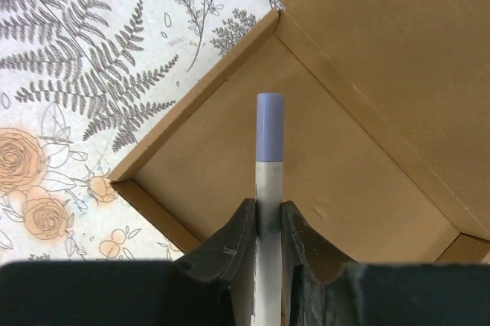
Query: Compute the real length of the lilac cap located at (270,152).
Result: It comes to about 0.030m.
Query: 0.03m wide hole, the lilac cap located at (270,152) pass or not
Result: Yes
Query: Guess how far the lilac cap located at (270,152) is from the lens.
Result: 0.141m, roughly.
